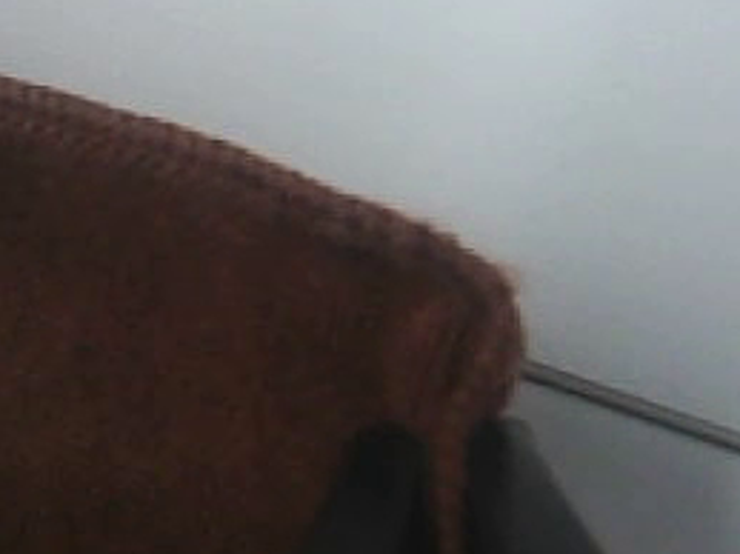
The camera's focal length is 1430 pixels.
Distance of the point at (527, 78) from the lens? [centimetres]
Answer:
approximately 21.9 cm
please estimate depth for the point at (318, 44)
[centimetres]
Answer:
approximately 22.4 cm
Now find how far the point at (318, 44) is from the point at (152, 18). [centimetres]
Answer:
approximately 2.8 cm
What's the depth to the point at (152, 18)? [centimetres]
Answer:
approximately 22.9 cm
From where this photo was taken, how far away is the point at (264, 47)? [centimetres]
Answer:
approximately 22.5 cm
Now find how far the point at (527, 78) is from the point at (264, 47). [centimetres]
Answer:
approximately 4.2 cm
